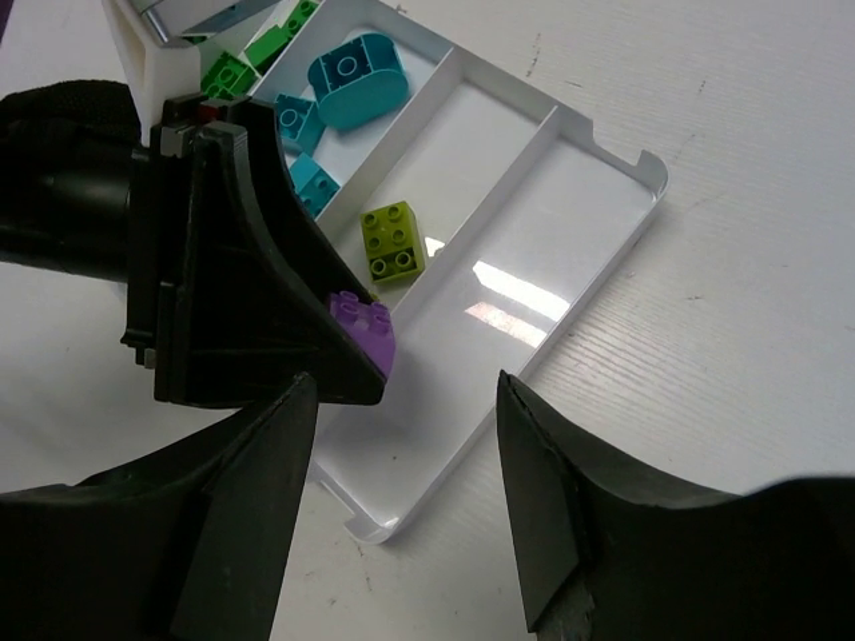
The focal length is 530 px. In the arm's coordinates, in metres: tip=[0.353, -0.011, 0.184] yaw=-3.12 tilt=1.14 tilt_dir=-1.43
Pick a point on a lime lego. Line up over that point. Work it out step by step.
Lime lego: pixel (390, 241)
Where the gripper would land: (492, 423)
Offset right in the picture ≈ -0.057 m
Offset up in the picture ≈ 0.110 m
Picture right, in the arm's axes = (cos(yaw), sin(yaw)) = (cos(-3.12), sin(-3.12)) = (-1.000, -0.022)
Picture up, in the arm's axes = (-sin(yaw), cos(yaw)) = (0.022, -1.000)
Move = offset right · picture right + offset up · picture up = -0.057 · (-1.000, -0.022) + 0.110 · (0.022, -1.000) = (0.059, -0.109) m
Target = tip + move = (0.353, -0.011) + (0.059, -0.109) = (0.412, -0.120) m
Distance to move = √(0.059² + (-0.109)²) = 0.124 m
Already lined up (within 0.02 m)? 0.124 ≥ 0.02, so no
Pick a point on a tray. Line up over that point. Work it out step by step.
Tray: pixel (628, 227)
Where the gripper would land: (492, 423)
Offset right in the picture ≈ 0.084 m
Offset up in the picture ≈ 0.111 m
Picture right, in the arm's axes = (cos(yaw), sin(yaw)) = (cos(-3.12), sin(-3.12)) = (-1.000, -0.022)
Picture up, in the arm's axes = (-sin(yaw), cos(yaw)) = (0.022, -1.000)
Move = offset right · picture right + offset up · picture up = 0.084 · (-1.000, -0.022) + 0.111 · (0.022, -1.000) = (-0.082, -0.113) m
Target = tip + move = (0.353, -0.011) + (-0.082, -0.113) = (0.271, -0.124) m
Distance to move = √((-0.082)² + (-0.113)²) = 0.140 m
Already lined up (within 0.02 m)? 0.140 ≥ 0.02, so no
